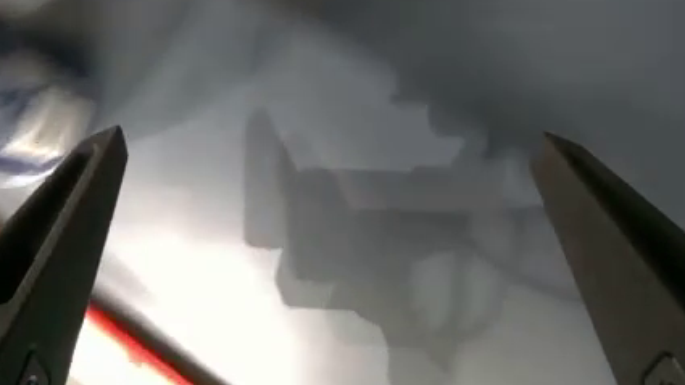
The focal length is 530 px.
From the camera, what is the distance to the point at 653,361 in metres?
0.090

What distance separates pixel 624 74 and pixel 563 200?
112 millimetres

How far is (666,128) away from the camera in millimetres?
198

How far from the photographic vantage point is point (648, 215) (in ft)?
0.323

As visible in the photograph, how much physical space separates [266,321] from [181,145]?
8.1 centimetres

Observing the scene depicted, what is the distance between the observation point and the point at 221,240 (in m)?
0.215

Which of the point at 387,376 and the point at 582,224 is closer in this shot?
the point at 582,224

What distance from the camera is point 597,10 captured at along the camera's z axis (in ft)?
0.677

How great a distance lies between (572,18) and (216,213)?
0.159 m

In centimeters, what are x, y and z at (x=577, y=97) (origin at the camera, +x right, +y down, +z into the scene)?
(8.8, -3.6, 20.4)

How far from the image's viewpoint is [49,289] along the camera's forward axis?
0.081 m

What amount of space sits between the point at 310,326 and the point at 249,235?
0.142ft

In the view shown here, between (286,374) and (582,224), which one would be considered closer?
(582,224)

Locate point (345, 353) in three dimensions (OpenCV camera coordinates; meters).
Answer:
(0.001, 0.062, 0.210)

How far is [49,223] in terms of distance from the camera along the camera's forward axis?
0.090 m

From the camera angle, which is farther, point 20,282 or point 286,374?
point 286,374

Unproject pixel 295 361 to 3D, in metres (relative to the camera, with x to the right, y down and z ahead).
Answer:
(-0.019, 0.066, 0.209)

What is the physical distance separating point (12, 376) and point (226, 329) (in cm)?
14.4

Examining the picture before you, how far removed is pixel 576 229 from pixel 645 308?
0.078 ft

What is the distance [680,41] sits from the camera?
0.203 m

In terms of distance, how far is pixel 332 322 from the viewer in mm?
211
